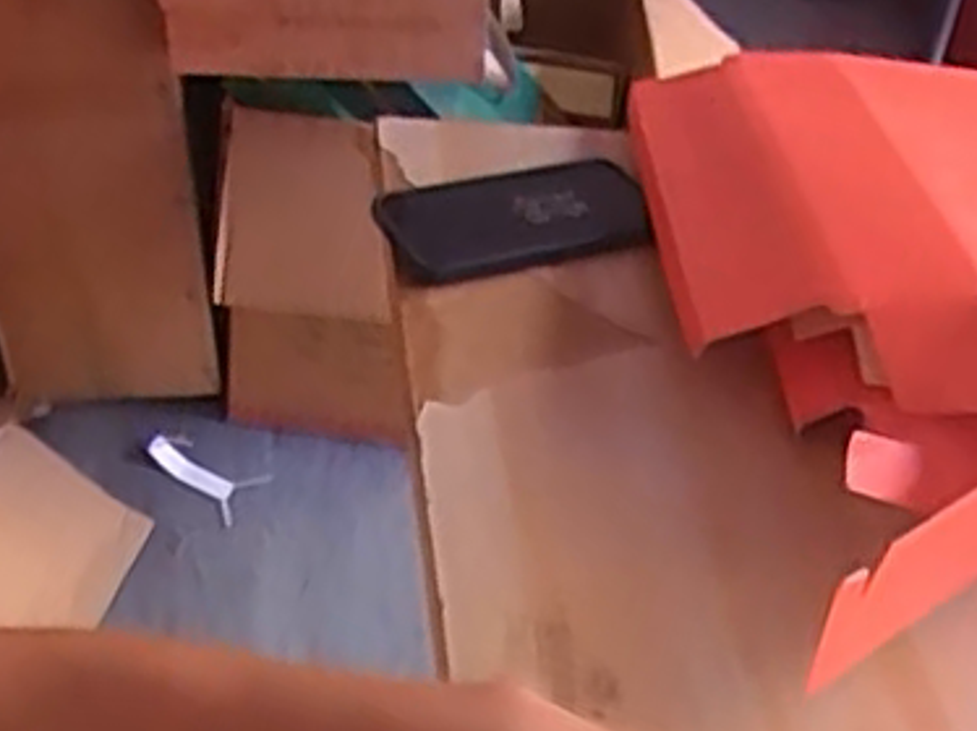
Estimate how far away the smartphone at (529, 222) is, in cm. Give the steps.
Opposite edges: (387, 243), (645, 201)
Real size across the view ≈ 14.9 cm
Apparent size = √((645 - 387)² + (243 - 201)²) = 261 px
Focal length ≈ 1470 px
Depth = focal length × real size / apparent size = 1470 × 14.9 / 261 = 83.9 cm
